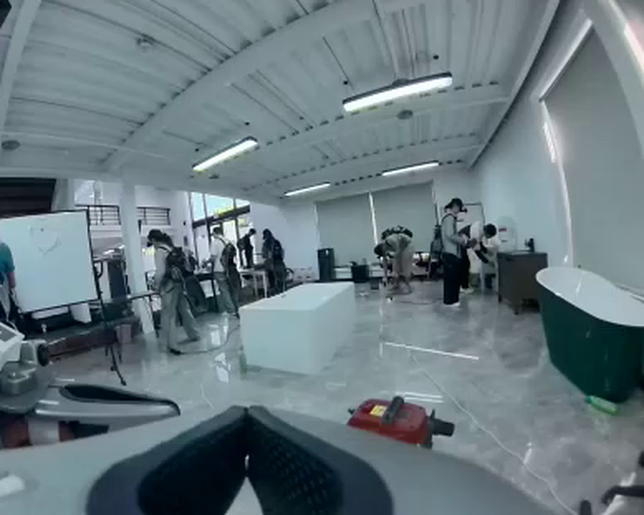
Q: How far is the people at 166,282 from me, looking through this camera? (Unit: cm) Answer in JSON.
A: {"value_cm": 257.4}
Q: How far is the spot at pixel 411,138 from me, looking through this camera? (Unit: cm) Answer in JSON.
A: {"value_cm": 487.4}
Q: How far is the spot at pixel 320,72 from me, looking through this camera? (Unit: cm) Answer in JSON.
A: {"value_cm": 249.4}
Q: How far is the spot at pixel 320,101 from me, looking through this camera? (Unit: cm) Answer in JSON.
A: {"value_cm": 311.0}
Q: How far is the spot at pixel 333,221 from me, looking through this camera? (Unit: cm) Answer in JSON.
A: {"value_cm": 573.0}
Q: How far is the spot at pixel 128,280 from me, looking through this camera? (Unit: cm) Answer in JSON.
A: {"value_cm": 341.7}
